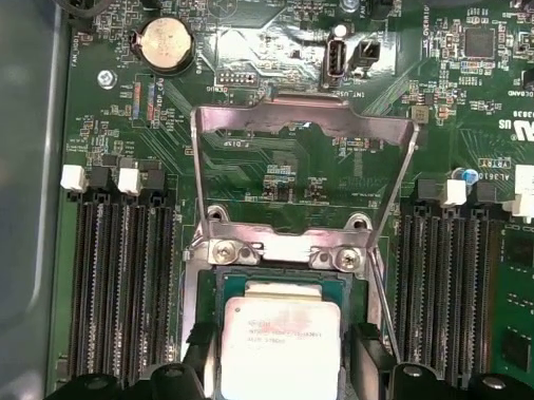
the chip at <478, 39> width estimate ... 1.2 centimeters
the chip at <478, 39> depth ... 16.3 centimeters
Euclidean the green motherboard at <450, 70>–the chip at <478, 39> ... 1.7 centimeters
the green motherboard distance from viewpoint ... 16.4 centimeters
